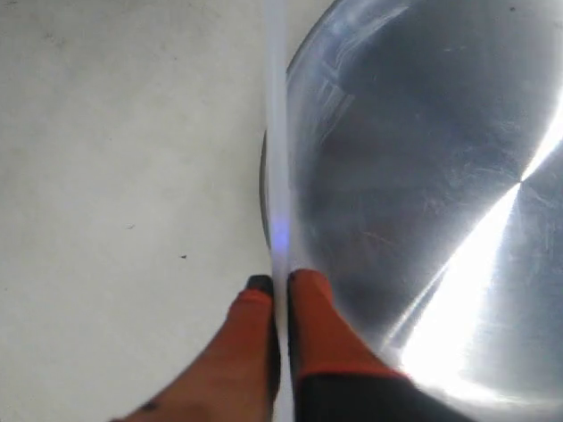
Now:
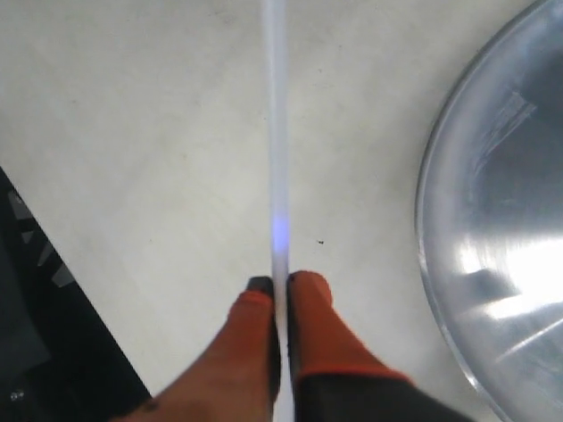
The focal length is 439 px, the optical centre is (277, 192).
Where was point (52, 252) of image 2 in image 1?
out of view
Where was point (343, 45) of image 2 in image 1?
[177, 57]
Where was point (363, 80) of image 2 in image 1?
[202, 90]
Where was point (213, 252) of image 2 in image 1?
[76, 287]
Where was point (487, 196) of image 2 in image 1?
[326, 187]
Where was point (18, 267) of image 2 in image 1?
out of view
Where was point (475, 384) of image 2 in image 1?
hidden
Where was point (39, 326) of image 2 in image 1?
out of view
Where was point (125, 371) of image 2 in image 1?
out of view
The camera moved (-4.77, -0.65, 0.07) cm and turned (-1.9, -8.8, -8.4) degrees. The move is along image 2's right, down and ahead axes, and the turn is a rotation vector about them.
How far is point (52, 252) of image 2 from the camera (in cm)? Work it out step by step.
Same point in image 1: out of view, so can't triangulate
Depth by eye ≈ 40.7 cm
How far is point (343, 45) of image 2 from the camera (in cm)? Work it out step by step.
Same point in image 1: (177, 57)
Lens distortion: small
With the camera's turn undone = (177, 57) rotated by (1.9, 8.8, 8.4) degrees = (267, 35)
Parallax in x = 267 − 343 = -76 px
Pixels from centre = 267 − 277 = -10 px
Depth = (focal length × move right − pixels from centre × move ahead) / parallax = (439 × (-4.77) − (-10) × 0.07) / (-76) = (-2094.03 − (-0.7)) / (-76) = -2093.33 / (-76) = 27.5 cm
